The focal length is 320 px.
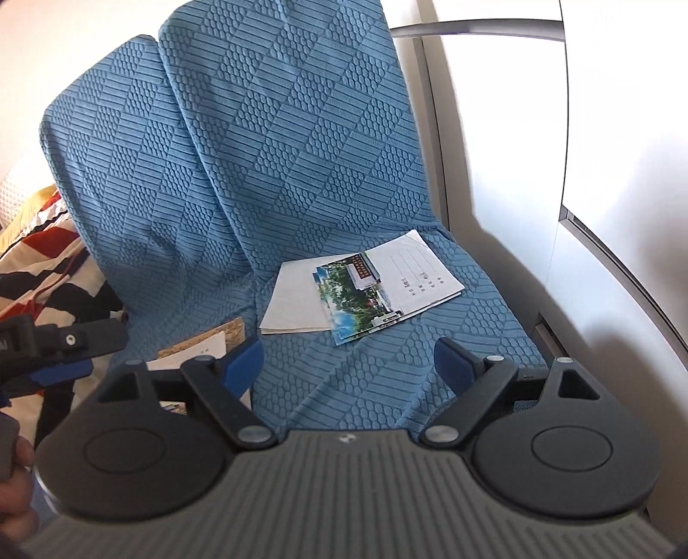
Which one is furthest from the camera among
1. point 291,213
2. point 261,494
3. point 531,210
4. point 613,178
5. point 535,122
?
point 291,213

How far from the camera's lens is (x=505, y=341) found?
34.8 cm

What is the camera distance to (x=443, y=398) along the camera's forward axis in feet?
1.069

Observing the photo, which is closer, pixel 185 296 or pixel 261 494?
pixel 261 494

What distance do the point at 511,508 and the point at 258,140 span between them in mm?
481

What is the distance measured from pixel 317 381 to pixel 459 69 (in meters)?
0.491

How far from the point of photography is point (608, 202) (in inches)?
10.08

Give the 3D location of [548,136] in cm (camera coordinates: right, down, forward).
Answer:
(23.3, -16.1, 30.0)

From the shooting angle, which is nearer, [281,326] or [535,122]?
[535,122]

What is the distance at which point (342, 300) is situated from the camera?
470mm

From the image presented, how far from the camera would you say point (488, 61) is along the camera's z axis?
0.320m

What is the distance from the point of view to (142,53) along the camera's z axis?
333mm

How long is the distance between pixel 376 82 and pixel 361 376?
0.411m

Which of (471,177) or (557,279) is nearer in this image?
(557,279)

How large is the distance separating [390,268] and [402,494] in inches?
18.02

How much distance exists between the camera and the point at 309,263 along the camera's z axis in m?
0.550

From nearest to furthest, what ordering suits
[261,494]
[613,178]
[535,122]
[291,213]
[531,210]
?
[261,494], [613,178], [535,122], [531,210], [291,213]

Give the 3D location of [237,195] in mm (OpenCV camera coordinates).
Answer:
(-177, -120, 468)

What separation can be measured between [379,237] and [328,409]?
0.310 m

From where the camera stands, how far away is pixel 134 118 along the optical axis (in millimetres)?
397

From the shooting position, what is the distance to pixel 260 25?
0.340 metres

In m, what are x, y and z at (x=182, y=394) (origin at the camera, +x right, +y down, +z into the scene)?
(-0.048, 0.035, 0.077)

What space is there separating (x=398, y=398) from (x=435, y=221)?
0.325 meters
